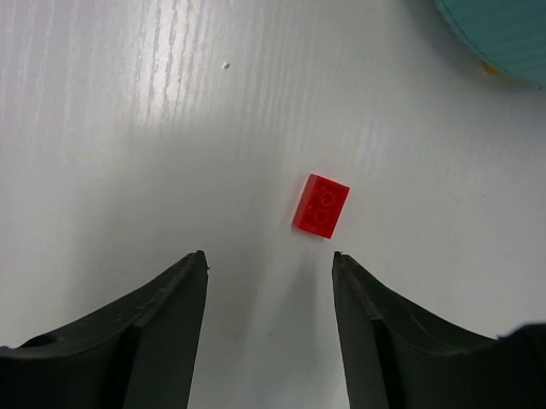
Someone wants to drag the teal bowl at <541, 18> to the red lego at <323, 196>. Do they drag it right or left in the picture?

left

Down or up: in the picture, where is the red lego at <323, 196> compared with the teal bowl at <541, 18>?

down

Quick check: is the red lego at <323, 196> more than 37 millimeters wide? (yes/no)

no

